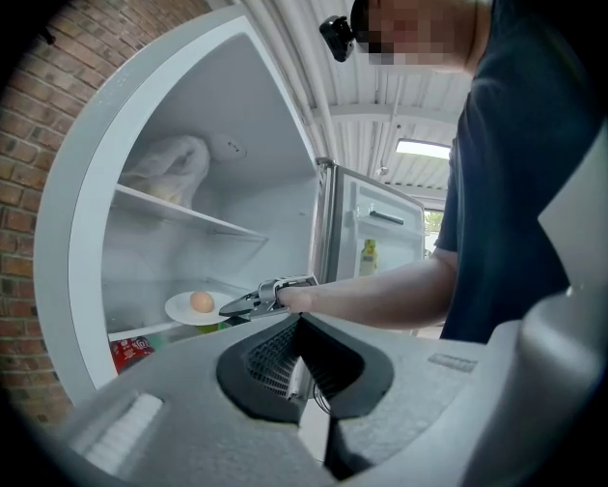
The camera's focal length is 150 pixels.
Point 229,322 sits 23.8 cm from the camera.
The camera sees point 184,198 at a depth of 29.6 cm.
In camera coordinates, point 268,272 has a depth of 46.1 cm.
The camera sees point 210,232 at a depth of 54.3 cm.
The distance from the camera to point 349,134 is 168.2 cm.
